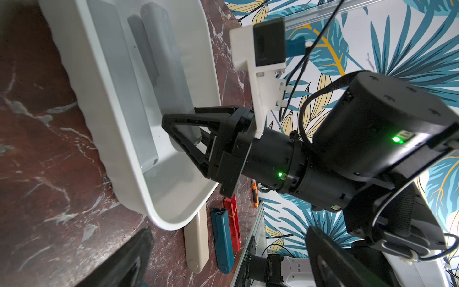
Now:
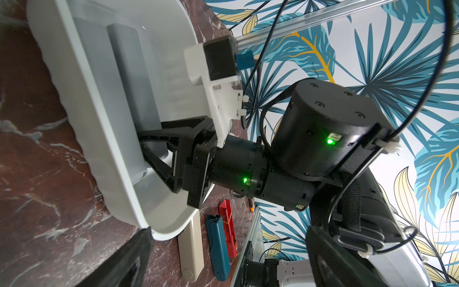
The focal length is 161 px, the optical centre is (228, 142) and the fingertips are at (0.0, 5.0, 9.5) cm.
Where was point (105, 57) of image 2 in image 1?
[116, 39]
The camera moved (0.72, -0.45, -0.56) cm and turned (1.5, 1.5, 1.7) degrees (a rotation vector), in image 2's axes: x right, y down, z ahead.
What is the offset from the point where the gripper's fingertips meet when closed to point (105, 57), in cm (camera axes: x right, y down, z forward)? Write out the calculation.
In image 1: (116, 39)
Lens distortion: small, but non-square pixels can throw off triangulation
Estimated depth ~ 14.0 cm
Right of the camera ~ -10.7 cm
Down from the camera ~ -7.0 cm
From the fingertips = (right, down, depth) - fingertips = (-10.7, -7.0, 14.0) - (0.0, 5.0, 9.5) = (-10.7, -12.0, 4.5) cm
Between the fingers? no
